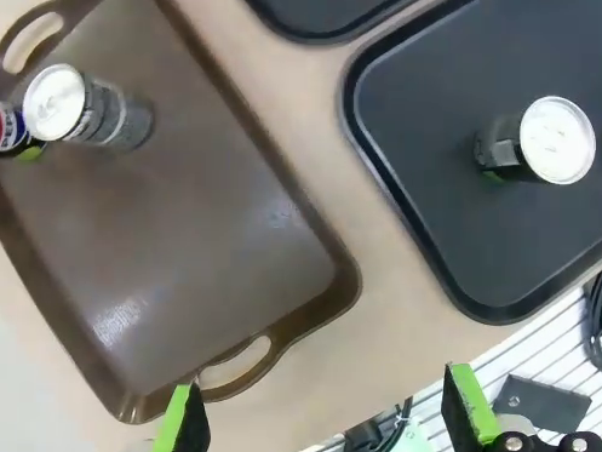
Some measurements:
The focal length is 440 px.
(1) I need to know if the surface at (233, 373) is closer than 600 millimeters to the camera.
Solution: Yep.
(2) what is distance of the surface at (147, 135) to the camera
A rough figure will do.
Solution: 366 millimeters.
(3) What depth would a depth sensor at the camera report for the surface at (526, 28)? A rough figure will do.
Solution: 321 millimeters.
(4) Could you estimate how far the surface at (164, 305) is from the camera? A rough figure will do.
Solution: 386 millimeters.
